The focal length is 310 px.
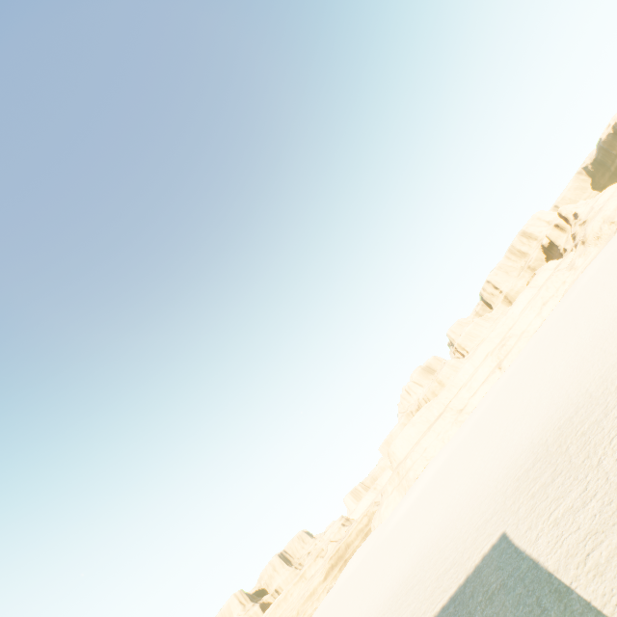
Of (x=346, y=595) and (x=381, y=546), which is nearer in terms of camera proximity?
(x=346, y=595)

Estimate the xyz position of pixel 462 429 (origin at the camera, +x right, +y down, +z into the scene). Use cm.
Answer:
(3174, 2498, 6369)

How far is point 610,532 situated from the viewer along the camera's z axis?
8.55 m

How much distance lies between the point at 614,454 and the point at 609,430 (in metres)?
1.95

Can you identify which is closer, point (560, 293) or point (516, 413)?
point (516, 413)

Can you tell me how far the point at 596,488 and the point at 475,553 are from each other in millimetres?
8163

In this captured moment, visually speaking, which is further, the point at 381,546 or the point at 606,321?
the point at 381,546

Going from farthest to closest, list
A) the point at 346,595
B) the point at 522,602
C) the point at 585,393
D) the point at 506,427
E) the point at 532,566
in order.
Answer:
1. the point at 346,595
2. the point at 506,427
3. the point at 585,393
4. the point at 532,566
5. the point at 522,602

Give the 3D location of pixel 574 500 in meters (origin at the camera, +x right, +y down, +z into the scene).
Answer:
(9.63, 6.97, 11.19)

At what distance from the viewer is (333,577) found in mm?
77688

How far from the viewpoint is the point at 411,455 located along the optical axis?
74250 mm

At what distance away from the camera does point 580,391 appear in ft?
60.9

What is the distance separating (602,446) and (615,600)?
692cm

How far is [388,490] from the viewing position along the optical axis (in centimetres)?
7750

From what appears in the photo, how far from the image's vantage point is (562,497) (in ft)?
39.4

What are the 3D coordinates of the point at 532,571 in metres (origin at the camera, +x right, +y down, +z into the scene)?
(7.59, 8.89, 10.45)

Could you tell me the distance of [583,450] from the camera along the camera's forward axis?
43.2 feet

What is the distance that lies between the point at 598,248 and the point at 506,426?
70532 millimetres

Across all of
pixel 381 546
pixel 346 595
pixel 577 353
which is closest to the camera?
pixel 577 353

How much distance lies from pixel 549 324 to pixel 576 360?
46.5 m

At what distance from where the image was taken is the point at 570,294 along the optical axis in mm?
62750

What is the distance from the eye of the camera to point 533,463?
1725 centimetres

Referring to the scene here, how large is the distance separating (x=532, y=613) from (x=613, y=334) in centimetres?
1966
